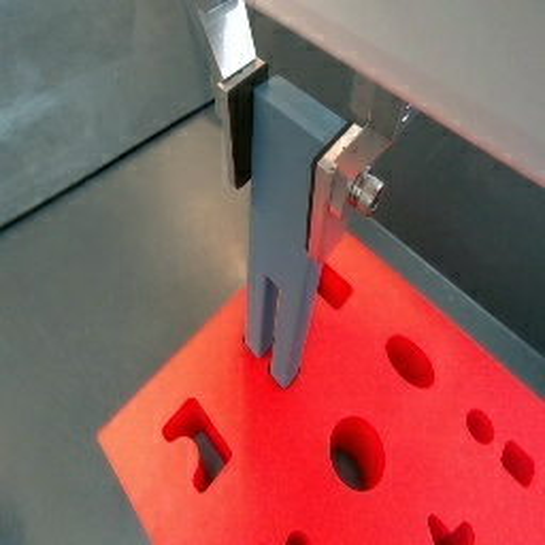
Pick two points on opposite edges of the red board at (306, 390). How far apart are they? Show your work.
True size ≈ 27.1 cm
Edge pixels: (141, 390), (529, 390)
Apparent size = 529 - 141 = 388 px
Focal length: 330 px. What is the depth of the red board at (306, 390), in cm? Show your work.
Depth = focal length · true size / apparent size = 330 · 27.1 / 388 = 23.0 cm
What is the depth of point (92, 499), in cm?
23.3
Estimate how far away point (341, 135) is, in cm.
11.5
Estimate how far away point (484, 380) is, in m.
0.237
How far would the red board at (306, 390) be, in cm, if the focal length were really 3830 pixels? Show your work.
Depth = focal length · true size / apparent size = 3830 · 27.1 / 388 = 267.5 cm
